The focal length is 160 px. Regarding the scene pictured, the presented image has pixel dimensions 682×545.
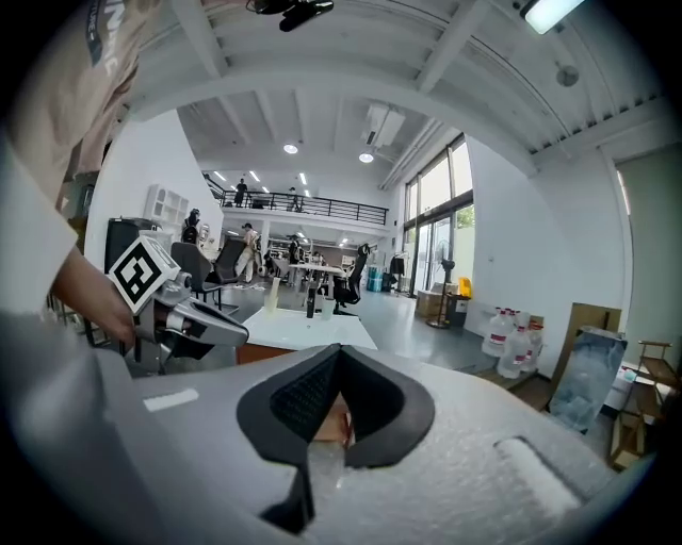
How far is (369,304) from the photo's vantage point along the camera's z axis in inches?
134.80

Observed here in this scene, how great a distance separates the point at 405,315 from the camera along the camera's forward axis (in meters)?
2.873

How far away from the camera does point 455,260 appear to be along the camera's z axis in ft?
10.582

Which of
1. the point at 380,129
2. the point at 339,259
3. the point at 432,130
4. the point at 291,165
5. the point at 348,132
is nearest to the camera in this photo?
the point at 432,130

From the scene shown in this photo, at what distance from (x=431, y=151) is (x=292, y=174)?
18.301 ft

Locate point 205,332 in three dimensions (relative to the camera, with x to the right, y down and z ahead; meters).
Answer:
(-0.163, 0.074, 0.147)

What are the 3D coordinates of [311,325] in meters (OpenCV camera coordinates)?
(-0.172, 0.296, 0.816)

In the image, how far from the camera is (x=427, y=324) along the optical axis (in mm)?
2414

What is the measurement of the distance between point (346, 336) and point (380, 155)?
247.81 inches

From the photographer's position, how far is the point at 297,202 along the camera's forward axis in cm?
646.6

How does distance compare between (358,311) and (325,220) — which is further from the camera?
(325,220)

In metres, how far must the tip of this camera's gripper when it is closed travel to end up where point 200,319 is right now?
0.165

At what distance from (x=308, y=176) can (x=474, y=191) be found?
6.383 m

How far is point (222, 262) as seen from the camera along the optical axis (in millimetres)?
1610

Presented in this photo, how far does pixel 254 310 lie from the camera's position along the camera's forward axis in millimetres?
2099

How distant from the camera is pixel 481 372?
1.142m

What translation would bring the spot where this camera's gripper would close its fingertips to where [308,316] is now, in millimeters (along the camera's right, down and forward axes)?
(-200, 223, 796)

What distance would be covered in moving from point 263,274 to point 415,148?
20.708ft

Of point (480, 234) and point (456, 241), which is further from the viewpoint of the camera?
point (456, 241)

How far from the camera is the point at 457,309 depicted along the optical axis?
2.392 m

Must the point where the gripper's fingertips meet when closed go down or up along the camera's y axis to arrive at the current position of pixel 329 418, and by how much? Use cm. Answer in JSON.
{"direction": "down", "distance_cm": 88.2}

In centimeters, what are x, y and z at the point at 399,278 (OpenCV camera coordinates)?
(195.1, 32.3, 555.3)

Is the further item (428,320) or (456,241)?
(456,241)

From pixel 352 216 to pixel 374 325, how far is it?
5.282 metres

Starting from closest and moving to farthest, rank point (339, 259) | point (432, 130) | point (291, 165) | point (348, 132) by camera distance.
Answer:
point (432, 130)
point (348, 132)
point (291, 165)
point (339, 259)

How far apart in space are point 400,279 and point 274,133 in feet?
23.543

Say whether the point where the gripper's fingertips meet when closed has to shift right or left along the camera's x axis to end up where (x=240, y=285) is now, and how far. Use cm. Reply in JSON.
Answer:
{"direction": "left", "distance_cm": 252.5}
